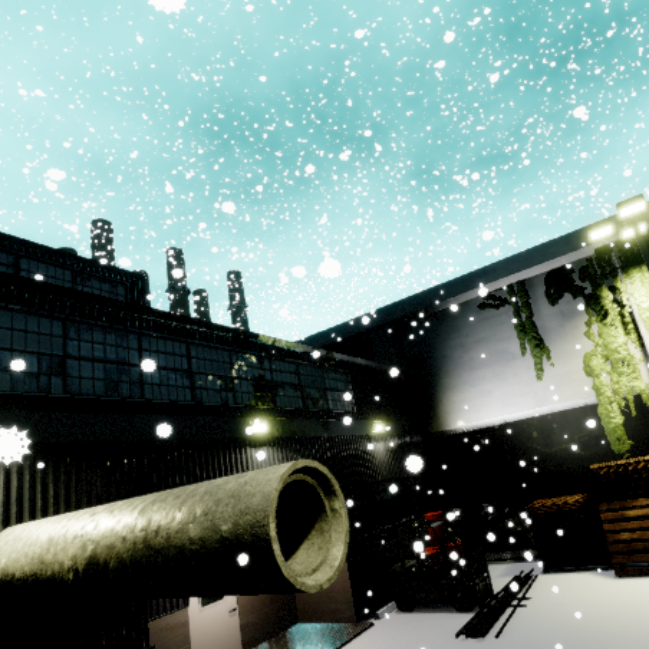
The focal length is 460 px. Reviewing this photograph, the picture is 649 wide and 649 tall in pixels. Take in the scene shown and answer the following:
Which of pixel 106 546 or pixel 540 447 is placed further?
pixel 540 447

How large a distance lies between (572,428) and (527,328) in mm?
5647

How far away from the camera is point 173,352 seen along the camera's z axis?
1016cm

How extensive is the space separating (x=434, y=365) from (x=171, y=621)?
43.9 ft

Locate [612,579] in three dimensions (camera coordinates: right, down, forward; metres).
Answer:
(7.66, 6.80, 11.35)

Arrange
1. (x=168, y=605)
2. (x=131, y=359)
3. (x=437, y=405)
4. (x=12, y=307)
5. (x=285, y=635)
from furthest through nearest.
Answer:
(x=437, y=405) > (x=285, y=635) > (x=168, y=605) > (x=131, y=359) > (x=12, y=307)

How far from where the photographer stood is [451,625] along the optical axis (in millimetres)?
10274

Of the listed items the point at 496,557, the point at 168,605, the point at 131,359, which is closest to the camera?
the point at 131,359

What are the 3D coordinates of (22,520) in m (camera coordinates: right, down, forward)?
(-4.39, 2.89, 6.74)

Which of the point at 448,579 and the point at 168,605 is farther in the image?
the point at 448,579

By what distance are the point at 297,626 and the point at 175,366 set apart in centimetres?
823

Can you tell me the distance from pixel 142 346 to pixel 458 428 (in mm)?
14383

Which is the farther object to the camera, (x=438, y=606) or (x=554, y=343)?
(x=554, y=343)

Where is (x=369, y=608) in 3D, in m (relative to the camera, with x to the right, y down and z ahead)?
(1.29, 7.99, 12.27)

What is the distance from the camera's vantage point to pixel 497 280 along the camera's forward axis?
690 inches

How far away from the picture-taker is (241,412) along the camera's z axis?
11.0m

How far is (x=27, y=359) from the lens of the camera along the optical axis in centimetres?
777

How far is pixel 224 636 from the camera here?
423 inches

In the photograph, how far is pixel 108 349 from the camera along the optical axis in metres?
8.97

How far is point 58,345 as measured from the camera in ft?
27.1

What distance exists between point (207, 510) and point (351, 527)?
10.0 m

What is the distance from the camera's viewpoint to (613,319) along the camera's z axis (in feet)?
51.5

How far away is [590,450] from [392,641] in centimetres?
1320
